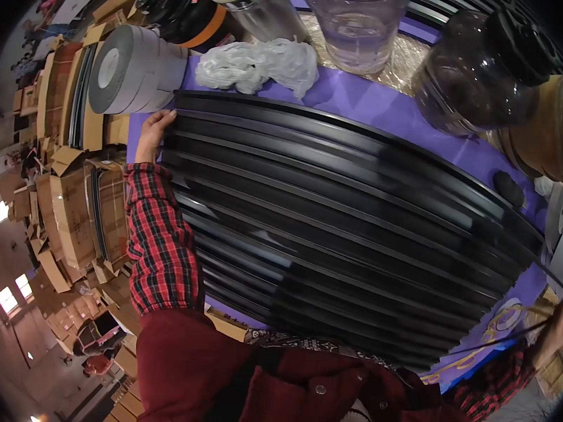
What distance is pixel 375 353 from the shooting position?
1.216ft

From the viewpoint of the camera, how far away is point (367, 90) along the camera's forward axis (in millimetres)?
263

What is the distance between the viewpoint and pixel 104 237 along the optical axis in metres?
1.275

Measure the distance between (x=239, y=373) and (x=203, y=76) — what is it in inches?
14.41

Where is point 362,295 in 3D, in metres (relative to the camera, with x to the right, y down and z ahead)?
(0.147, 0.151, 0.349)

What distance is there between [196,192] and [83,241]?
1.705 m

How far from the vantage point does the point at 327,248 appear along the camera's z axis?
0.348 metres

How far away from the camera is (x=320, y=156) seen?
1.008 feet

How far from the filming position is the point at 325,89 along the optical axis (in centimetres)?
28.2

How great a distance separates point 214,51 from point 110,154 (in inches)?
66.18

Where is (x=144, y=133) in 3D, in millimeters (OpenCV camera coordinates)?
(-253, -148, 327)

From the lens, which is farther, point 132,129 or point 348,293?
point 132,129

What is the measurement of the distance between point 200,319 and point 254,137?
0.904ft

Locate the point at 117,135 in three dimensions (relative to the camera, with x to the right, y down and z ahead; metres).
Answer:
(-1.201, -0.575, 1.186)

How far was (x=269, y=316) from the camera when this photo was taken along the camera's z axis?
46.0cm

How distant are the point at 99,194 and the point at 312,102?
4.846 ft

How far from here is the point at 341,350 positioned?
22.6cm

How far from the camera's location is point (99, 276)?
165.0cm

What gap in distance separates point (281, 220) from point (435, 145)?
0.909 feet
